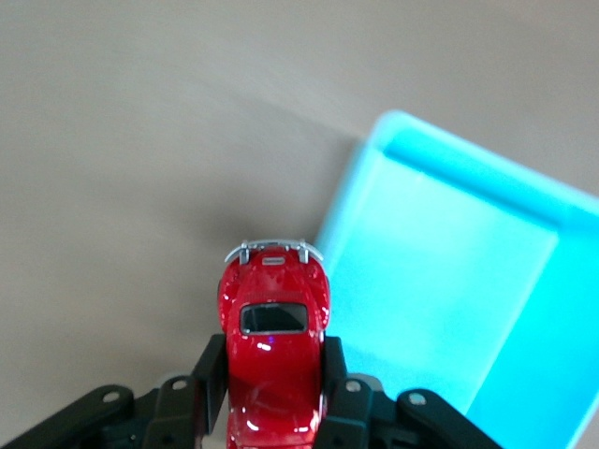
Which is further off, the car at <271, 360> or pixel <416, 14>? pixel <416, 14>
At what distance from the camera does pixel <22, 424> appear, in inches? 13.8 inches
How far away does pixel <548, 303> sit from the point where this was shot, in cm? 33.7 centimetres
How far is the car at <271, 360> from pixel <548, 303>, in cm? 32.2 centimetres
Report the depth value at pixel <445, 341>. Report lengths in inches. 14.4 inches
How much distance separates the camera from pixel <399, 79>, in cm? 31.6 centimetres
